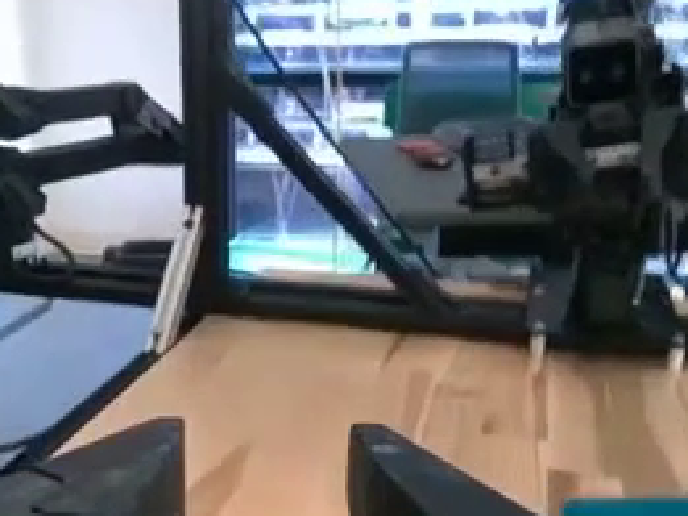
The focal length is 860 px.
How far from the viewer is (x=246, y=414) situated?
616 mm

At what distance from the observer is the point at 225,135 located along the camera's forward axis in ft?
2.573

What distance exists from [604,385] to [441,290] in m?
0.165

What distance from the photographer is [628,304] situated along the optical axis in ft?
2.504

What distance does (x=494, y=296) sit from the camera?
2.821 ft

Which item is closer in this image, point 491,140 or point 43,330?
point 491,140

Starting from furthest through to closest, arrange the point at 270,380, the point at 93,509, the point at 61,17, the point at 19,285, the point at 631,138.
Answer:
the point at 61,17
the point at 19,285
the point at 270,380
the point at 631,138
the point at 93,509

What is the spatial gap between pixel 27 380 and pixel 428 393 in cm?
31.7

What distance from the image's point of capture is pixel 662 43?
0.603 metres

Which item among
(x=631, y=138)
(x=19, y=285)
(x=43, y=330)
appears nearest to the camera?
(x=631, y=138)

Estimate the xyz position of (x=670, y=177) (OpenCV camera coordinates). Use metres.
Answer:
(0.199, -0.048, 0.582)

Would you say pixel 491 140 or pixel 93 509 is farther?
pixel 491 140

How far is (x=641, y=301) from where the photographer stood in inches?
30.89

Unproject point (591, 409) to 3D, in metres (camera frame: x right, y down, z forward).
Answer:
(0.175, 0.111, 0.654)

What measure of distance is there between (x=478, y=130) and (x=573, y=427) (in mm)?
218

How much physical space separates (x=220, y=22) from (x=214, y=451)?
0.386 meters

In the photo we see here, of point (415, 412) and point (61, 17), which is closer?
point (415, 412)

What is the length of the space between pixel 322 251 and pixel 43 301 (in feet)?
0.953

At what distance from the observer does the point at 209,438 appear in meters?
0.577

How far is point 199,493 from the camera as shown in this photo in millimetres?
507

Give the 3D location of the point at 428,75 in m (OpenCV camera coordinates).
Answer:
(0.289, -0.666, 3.304)

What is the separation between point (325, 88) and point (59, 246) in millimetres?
2781

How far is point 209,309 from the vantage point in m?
0.825
